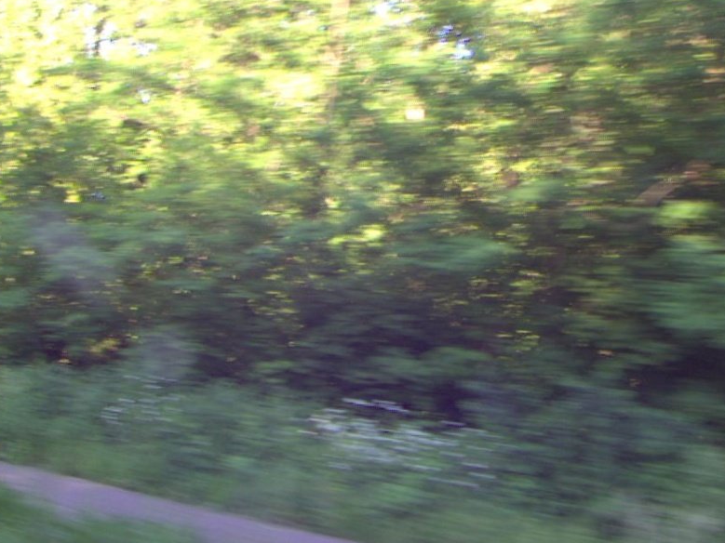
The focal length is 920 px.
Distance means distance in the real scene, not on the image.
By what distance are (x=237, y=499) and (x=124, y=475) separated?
1614 millimetres

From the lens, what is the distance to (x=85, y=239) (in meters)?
13.2

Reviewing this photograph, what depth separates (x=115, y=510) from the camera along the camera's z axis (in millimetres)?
8799

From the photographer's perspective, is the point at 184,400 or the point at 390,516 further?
the point at 184,400

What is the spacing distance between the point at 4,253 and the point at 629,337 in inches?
318

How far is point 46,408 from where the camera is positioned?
462 inches

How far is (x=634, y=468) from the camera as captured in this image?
358 inches

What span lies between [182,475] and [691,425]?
566cm

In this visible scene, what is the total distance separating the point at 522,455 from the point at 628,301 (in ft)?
7.06

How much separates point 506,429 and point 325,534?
2287mm

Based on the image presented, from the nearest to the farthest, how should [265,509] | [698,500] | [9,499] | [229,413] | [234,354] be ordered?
[9,499] → [698,500] → [265,509] → [229,413] → [234,354]

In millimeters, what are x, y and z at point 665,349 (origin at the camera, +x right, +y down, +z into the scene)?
(3567, 904, 11227)

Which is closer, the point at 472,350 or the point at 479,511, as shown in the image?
the point at 479,511

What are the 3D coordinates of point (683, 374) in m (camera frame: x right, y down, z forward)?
(3.88, 1.23, 11.54)

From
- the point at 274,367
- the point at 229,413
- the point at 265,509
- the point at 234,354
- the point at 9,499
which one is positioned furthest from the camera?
the point at 234,354

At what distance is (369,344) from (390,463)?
9.28 feet

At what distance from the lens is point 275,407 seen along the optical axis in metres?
11.0

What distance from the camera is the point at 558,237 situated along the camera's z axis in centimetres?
1183

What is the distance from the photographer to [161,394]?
38.2 ft

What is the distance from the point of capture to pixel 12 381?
41.7 ft

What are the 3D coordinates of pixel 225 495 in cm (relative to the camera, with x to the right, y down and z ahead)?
(-145, 229, 953)

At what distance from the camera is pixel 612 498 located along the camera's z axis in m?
8.37

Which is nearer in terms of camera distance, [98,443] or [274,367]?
[98,443]
